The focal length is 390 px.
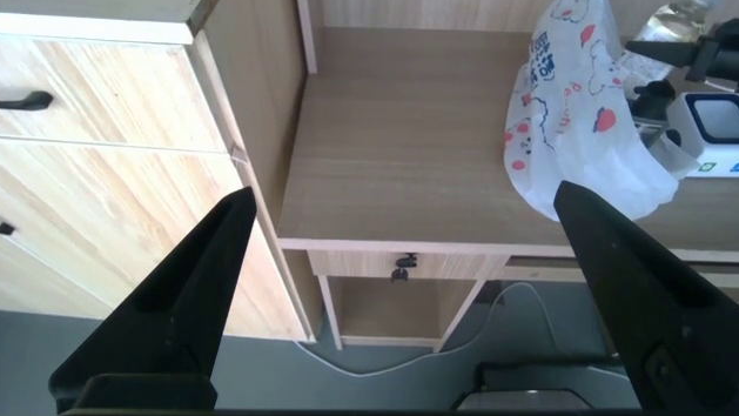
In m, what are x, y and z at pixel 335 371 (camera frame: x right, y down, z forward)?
(-0.096, 0.448, 1.062)

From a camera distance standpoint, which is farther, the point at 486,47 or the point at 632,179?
the point at 486,47

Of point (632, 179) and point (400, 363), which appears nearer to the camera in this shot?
point (632, 179)

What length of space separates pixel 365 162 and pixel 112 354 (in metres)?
0.50

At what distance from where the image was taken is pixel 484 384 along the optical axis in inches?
41.49

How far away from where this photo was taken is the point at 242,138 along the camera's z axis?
42.7cm

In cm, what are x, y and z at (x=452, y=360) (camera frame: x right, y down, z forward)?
(22.8, 42.3, 108.2)

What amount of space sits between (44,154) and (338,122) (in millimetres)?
371

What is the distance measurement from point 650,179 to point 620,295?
0.41m

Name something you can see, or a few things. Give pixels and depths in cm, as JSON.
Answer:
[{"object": "bag", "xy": [579, 113], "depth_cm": 46.5}]

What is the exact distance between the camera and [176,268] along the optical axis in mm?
91

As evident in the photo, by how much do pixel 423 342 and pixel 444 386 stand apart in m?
0.13

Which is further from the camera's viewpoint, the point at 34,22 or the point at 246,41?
the point at 246,41

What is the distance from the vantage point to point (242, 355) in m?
1.08

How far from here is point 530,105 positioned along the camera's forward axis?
20.90 inches

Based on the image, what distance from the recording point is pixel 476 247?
19.42 inches

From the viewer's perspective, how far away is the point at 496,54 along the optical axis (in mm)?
717

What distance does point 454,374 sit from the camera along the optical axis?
106.1 cm
